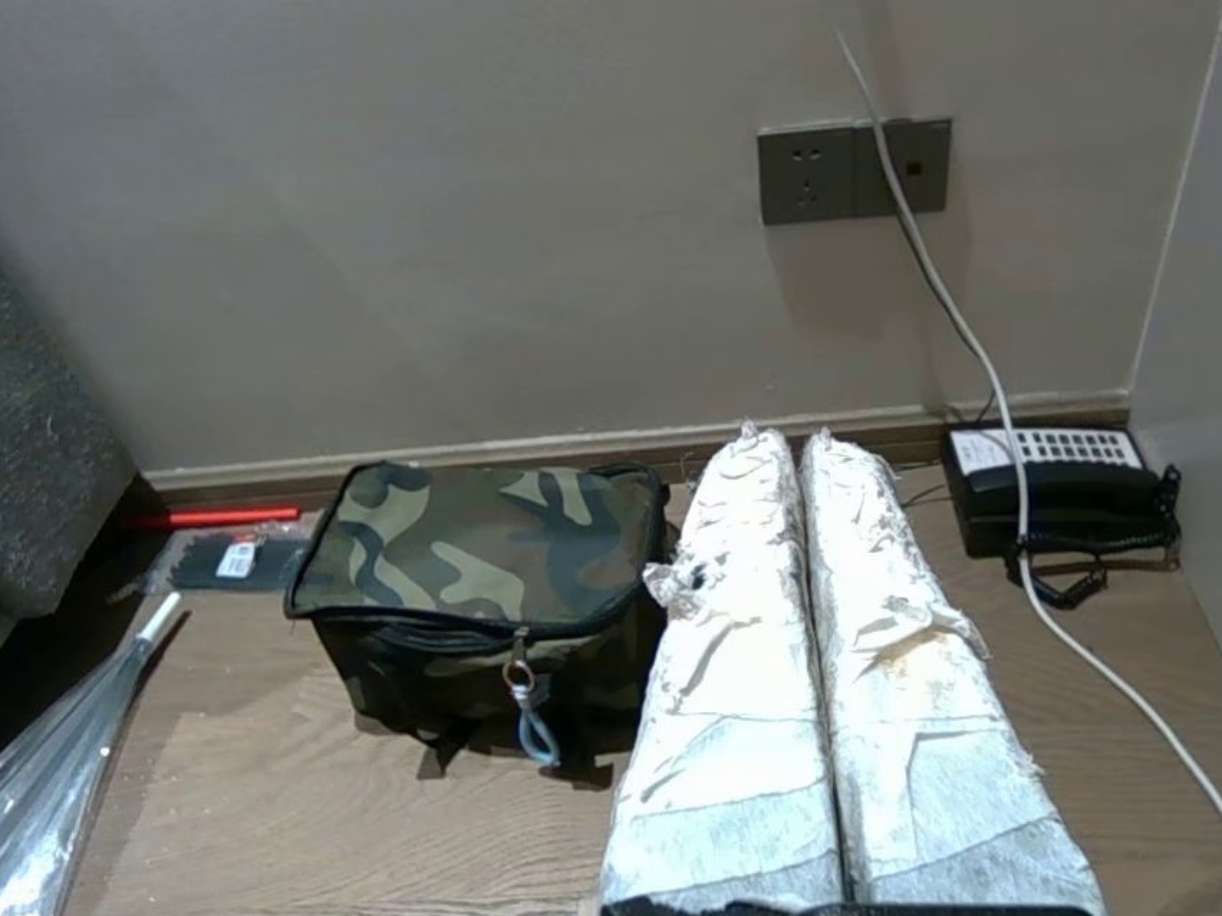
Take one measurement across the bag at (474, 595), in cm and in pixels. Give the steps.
True size ≈ 26.1 cm
Opposite edges: (474, 741), (475, 468)
Apparent size = √((475 - 474)² + (741 - 468)²) = 273 px
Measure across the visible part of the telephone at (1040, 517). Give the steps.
True size ≈ 21.9 cm
Opposite edges: (957, 514), (1176, 522)
Apparent size = √((1176 - 957)² + (522 - 514)²) = 219 px
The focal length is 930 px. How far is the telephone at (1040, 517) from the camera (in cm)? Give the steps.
Depth = focal length × true size / apparent size = 930 × 21.9 / 219 = 93.0 cm
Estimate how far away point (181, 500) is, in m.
1.124
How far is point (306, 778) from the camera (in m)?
0.874
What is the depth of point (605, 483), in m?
0.870
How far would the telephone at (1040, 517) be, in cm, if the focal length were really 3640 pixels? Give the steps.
Depth = focal length × true size / apparent size = 3640 × 21.9 / 219 = 364.0 cm
